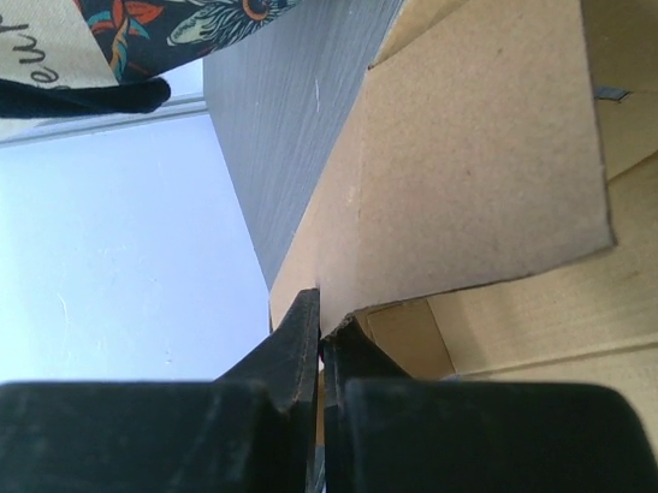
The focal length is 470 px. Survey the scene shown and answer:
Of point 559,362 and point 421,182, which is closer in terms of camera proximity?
point 421,182

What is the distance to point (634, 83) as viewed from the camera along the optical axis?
12.5cm

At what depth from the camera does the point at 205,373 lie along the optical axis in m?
0.707

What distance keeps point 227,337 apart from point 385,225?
68.4 centimetres

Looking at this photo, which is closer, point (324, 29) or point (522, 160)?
point (522, 160)

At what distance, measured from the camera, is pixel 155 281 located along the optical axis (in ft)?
2.409

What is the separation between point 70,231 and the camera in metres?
0.730

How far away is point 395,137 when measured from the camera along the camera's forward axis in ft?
0.265

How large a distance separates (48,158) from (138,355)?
0.357m

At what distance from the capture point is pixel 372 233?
0.282ft

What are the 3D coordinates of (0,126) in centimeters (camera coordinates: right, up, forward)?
(-15.0, 5.5, 21.5)

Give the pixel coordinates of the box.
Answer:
(486, 143)

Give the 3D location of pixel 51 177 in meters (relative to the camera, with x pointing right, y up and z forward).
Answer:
(-0.445, 0.111, 0.752)

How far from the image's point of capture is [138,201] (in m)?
0.771

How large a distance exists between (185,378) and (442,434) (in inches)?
28.57

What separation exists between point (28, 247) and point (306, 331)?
74.8cm

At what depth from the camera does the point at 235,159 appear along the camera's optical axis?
697 millimetres
